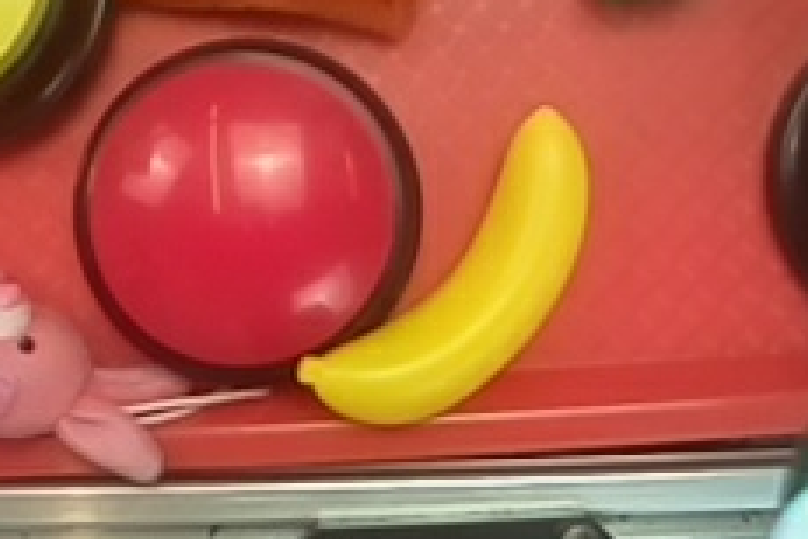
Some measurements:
### Which side edge of the image is the red button at (x=243, y=204) not nearer to than the yellow banana, left or right?
right

### Suppose the red button at (x=243, y=204) was accidentally set down in the yellow banana's spot. To return it, should it go right or left in this view?
left

